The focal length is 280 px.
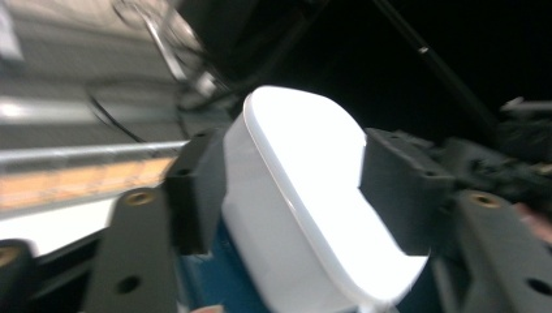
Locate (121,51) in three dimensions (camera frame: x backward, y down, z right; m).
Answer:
(-1.513, -0.567, -0.833)

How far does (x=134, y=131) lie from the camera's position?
127.1 centimetres

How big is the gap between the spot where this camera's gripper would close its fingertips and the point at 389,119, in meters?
1.334

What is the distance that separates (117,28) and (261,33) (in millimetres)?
822

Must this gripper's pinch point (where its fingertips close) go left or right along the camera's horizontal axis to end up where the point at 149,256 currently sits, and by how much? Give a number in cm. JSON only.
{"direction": "left", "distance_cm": 3.1}

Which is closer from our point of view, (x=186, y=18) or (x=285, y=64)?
(x=285, y=64)

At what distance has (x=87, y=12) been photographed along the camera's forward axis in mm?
1531

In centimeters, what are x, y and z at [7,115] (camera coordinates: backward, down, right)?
(-97.9, -14.4, -93.8)

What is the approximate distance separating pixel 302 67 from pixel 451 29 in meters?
0.670

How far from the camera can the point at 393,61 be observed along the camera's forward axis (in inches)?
50.30

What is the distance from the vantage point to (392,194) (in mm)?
94

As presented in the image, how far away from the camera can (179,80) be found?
1679 millimetres

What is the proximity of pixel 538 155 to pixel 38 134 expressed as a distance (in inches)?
52.08

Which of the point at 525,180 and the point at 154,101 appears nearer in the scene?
the point at 525,180

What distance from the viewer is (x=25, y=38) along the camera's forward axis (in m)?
1.197

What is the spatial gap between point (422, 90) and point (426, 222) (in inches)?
52.01

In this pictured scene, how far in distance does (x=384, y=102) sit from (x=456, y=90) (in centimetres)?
29.3

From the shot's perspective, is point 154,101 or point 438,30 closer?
point 438,30

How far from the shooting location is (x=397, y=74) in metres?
1.277

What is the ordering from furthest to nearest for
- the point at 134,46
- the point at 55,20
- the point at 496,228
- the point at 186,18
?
1. the point at 186,18
2. the point at 134,46
3. the point at 55,20
4. the point at 496,228

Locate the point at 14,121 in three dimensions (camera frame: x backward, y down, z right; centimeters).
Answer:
(-98.4, -12.2, -91.6)

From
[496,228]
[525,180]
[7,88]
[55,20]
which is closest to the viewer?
[496,228]

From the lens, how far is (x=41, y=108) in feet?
3.490

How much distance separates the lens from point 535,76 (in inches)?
39.63

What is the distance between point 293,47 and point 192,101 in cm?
65.9

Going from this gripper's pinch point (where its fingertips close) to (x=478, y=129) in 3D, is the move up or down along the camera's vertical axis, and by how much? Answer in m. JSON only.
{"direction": "up", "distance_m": 0.103}

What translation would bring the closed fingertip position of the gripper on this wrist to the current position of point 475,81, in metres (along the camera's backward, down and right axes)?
(-0.993, -0.291, 0.779)
